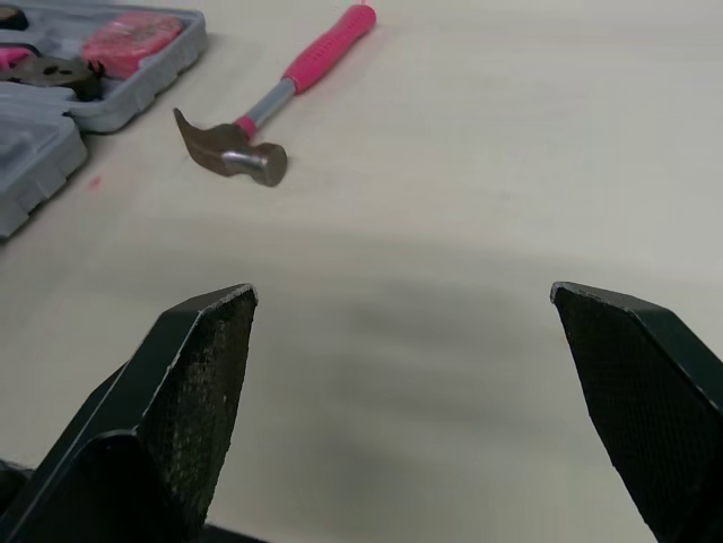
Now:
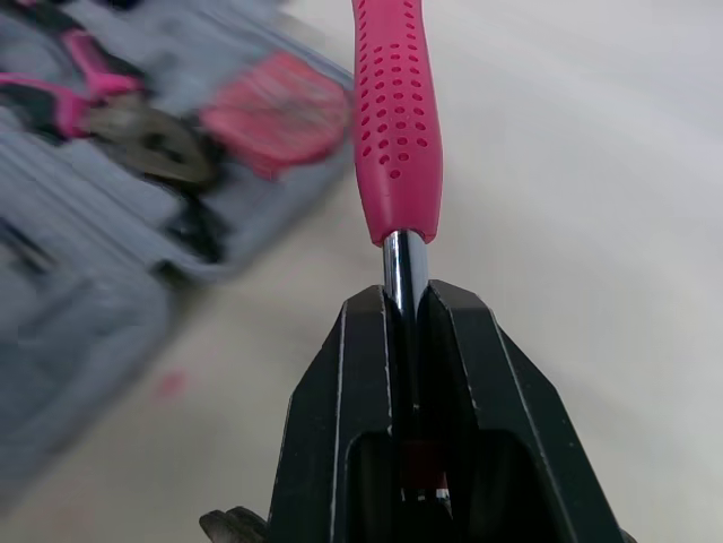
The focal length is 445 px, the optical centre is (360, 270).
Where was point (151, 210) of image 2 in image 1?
[55, 94]
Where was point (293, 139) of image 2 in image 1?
[141, 43]
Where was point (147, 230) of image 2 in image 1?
[56, 104]
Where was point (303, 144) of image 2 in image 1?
[148, 43]
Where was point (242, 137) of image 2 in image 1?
[108, 51]
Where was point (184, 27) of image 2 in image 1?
[60, 23]
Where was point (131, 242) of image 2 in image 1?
[47, 110]
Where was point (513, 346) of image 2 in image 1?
on the gripper
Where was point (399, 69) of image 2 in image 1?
out of view
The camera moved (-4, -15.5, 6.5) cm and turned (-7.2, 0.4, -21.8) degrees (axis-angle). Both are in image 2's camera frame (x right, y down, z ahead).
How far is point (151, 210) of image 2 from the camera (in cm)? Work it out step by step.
Match in image 1: (55, 94)
Lens distortion: small
Without the rotation = (55, 94) rotated by (7.2, -0.4, 21.8) degrees = (132, -87)
Parallax in y = -87 - 210 = -297 px
Pixels from centre = -87 - 270 = -357 px
Depth = (focal length × move down - pixels from centre × move ahead) / parallax = (445 × (-15.5) - (-357) × 6.5) / (-297) = (-6897.5 - (-2320.5)) / (-297) = -4577 / (-297) = 15.4 cm
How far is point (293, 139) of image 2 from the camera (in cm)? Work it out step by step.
Match in image 1: (141, 43)
Lens distortion: small
Without the rotation = (141, 43) rotated by (7.2, -0.4, 21.8) degrees = (238, -107)
Parallax in y = -107 - 139 = -246 px
Pixels from centre = -107 - 270 = -377 px
Depth = (focal length × move down - pixels from centre × move ahead) / parallax = (445 × (-15.5) - (-377) × 6.5) / (-246) = (-6897.5 - (-2450.5)) / (-246) = -4447 / (-246) = 18.1 cm
